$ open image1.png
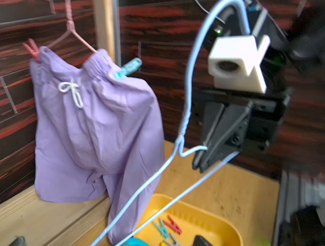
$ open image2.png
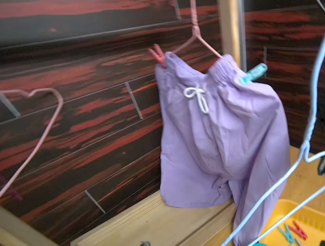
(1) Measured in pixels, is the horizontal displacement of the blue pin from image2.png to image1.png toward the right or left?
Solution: left
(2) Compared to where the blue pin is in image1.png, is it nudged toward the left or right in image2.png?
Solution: right
